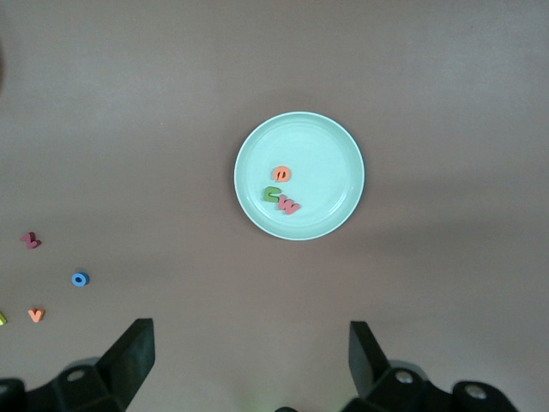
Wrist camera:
point x=535, y=141 distance from lens: 20.2 in
range point x=281, y=75 to point x=137, y=369: 17.8 in
depth to point x=214, y=336: 23.8 in
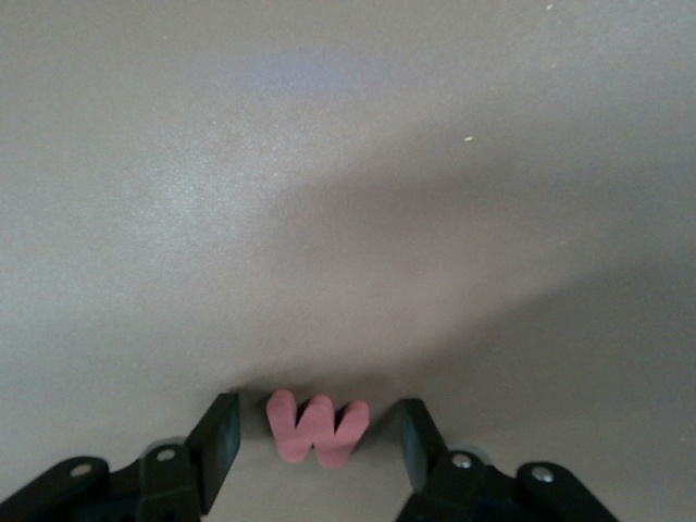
point x=481, y=467 distance from lens: 4.3 in
range point x=364, y=363 to point x=225, y=172: 3.2 in
depth to point x=377, y=481: 6.2 in
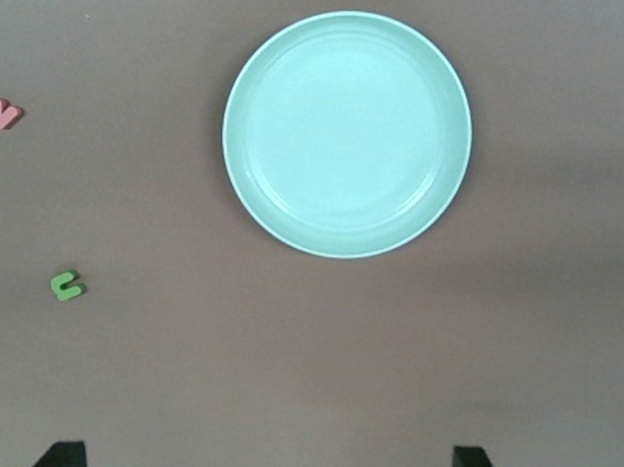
point x=69, y=218 distance from lens: 21.5 in
range point x=69, y=218 to point x=204, y=117: 6.0 in
depth to point x=154, y=138: 20.6 in
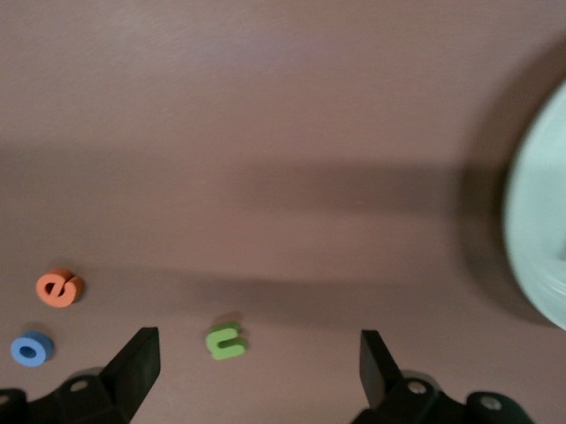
point x=85, y=80 distance from lens: 7.6 in
range point x=416, y=402 to point x=73, y=153: 8.6 in
depth to point x=416, y=402: 3.9 in
